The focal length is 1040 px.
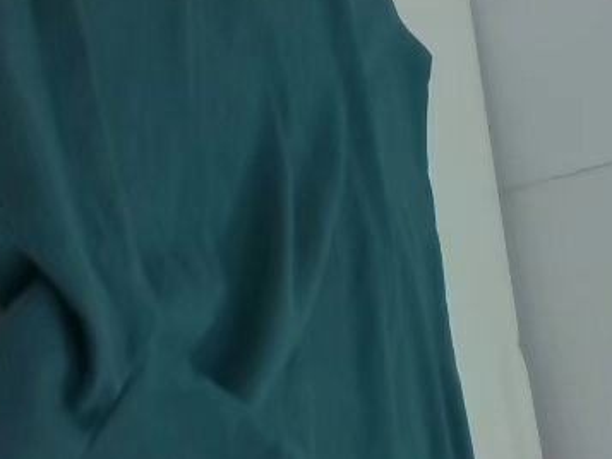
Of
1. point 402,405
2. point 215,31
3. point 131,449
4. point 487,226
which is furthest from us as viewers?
point 487,226

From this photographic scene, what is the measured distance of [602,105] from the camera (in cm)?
107.7

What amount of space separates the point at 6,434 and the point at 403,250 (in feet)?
1.31

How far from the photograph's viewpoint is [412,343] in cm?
58.1

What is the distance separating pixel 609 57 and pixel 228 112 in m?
0.77

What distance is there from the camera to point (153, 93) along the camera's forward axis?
362 mm

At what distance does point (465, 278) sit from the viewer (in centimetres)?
79.9

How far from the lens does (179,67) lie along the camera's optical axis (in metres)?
0.39

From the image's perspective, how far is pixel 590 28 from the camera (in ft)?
3.66

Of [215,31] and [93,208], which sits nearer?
[93,208]

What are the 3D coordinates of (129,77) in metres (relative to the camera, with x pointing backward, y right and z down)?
(-0.347, -0.058, -0.049)

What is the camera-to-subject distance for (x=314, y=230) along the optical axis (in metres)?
0.45

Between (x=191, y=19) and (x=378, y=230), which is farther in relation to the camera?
(x=378, y=230)

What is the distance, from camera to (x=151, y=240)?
1.085ft

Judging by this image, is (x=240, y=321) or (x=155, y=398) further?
(x=240, y=321)

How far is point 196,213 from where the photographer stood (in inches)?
14.54

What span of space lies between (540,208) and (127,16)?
30.02 inches

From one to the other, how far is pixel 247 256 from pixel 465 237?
0.47 meters

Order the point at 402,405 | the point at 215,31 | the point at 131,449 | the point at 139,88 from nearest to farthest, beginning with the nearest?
the point at 131,449
the point at 139,88
the point at 215,31
the point at 402,405

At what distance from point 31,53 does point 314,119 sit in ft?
0.84

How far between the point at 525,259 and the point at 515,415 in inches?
8.95

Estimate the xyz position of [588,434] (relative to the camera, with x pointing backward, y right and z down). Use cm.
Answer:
(-95.4, 26.1, 18.9)

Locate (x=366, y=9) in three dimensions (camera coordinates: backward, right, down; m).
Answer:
(-0.668, 0.038, -0.138)
